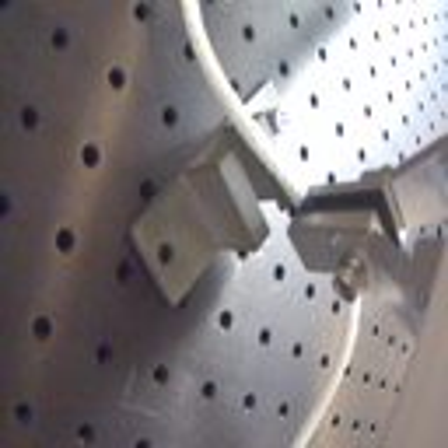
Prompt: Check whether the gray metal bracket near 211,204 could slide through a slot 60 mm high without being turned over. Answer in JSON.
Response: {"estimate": true}

